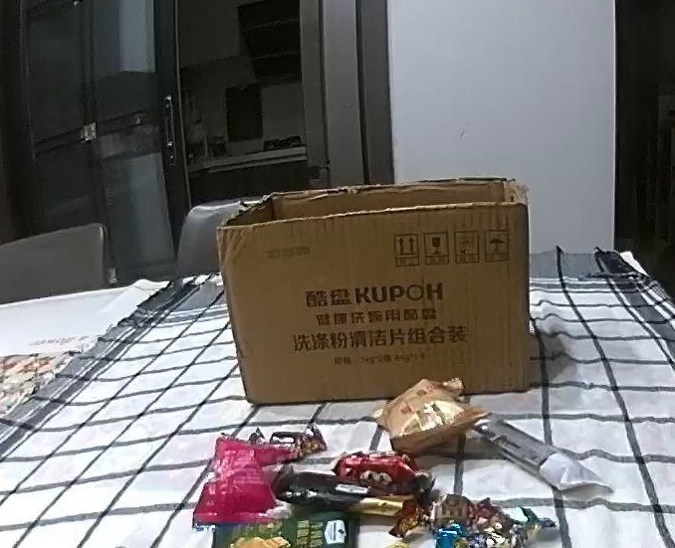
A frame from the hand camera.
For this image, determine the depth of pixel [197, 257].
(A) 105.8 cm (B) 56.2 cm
(A)
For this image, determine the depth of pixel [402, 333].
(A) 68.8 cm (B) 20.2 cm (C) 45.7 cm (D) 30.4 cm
(C)
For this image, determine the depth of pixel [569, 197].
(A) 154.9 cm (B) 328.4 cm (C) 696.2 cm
(A)
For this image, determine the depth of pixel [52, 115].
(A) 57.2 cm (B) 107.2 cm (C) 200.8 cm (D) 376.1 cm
(C)
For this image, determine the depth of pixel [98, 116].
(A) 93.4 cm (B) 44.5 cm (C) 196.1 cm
(C)
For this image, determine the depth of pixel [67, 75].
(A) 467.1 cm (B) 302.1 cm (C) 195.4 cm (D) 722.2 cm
(C)
